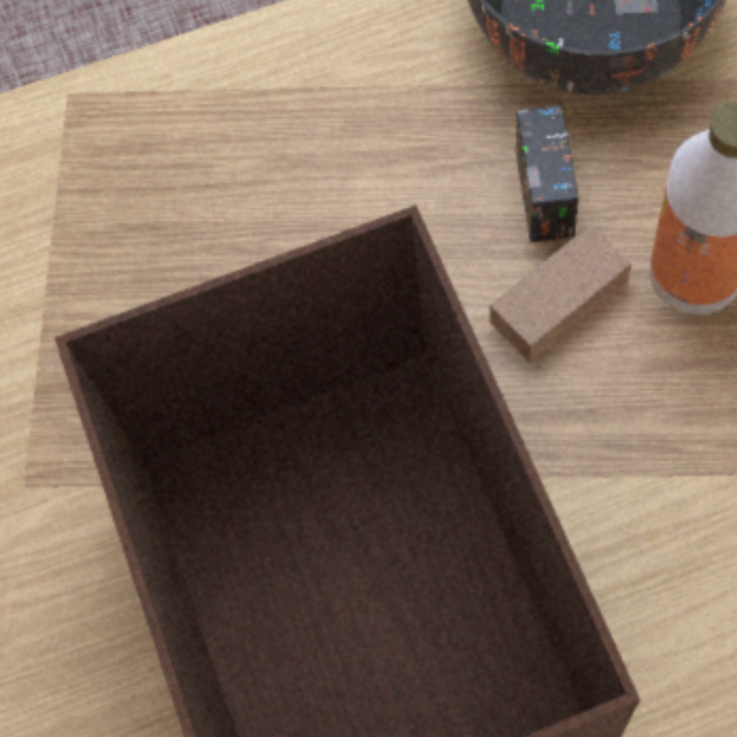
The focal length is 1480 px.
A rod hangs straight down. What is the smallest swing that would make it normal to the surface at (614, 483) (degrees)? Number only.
1
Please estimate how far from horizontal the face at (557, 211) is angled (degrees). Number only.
89
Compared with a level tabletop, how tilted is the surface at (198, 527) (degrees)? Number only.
0
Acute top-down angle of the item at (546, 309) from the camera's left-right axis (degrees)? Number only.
40
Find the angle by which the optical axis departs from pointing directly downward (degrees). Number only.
23
